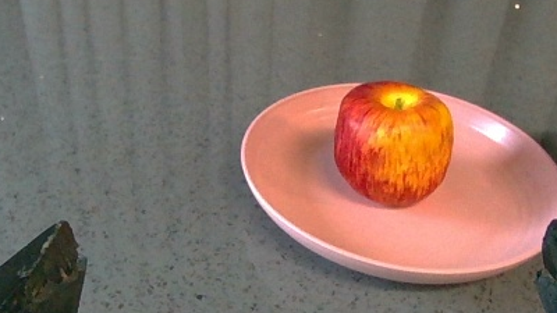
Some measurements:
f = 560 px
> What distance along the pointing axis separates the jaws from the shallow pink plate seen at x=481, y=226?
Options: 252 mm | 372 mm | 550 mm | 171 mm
171 mm
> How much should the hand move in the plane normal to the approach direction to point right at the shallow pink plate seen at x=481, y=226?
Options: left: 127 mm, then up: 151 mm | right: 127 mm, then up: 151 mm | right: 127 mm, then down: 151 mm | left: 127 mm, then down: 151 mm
right: 127 mm, then down: 151 mm
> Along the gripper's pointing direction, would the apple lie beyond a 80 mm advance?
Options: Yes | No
Yes
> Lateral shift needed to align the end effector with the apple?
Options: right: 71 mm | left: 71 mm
right: 71 mm
